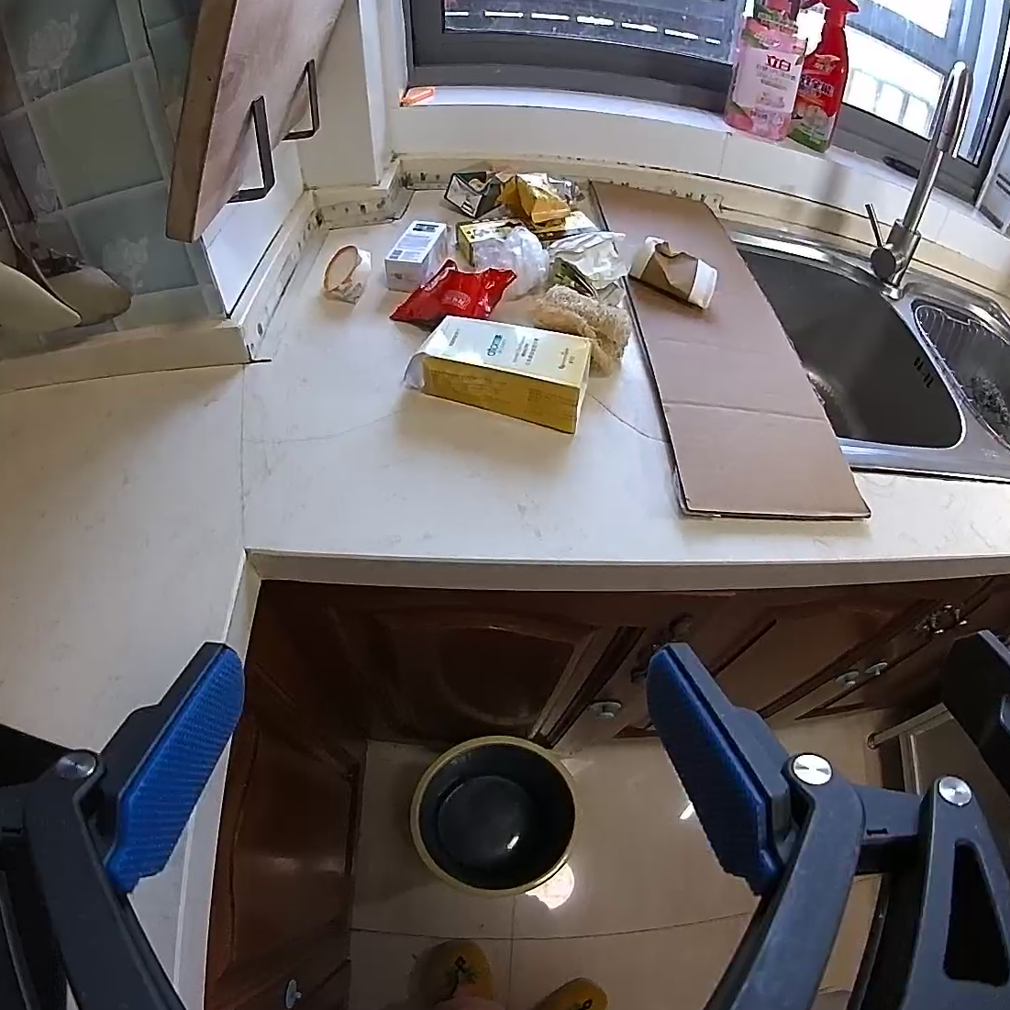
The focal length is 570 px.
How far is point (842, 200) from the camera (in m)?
0.595
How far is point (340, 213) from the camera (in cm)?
59.7
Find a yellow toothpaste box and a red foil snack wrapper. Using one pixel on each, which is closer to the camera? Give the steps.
Yellow toothpaste box: pixel (521, 372), depth ≈ 37.9 cm
Red foil snack wrapper: pixel (454, 294), depth ≈ 44.2 cm
Compare the depths: 37.9 < 44.2
Closer to the camera: yellow toothpaste box
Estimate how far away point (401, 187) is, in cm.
64.1
